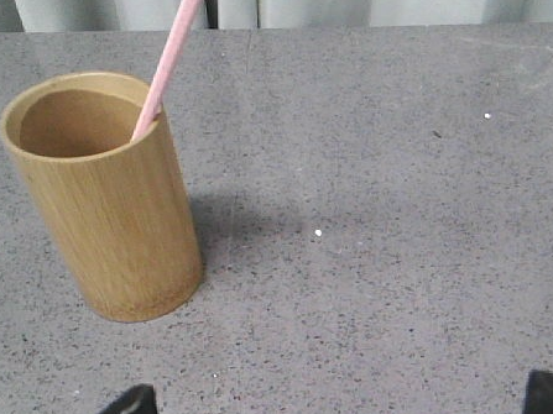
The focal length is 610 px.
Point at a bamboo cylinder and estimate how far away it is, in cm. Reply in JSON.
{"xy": [109, 197], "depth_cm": 30.5}
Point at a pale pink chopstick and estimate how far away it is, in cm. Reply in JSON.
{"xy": [166, 71], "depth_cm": 28.7}
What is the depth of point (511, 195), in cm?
46.5
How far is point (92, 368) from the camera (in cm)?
36.0
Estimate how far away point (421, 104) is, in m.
0.547
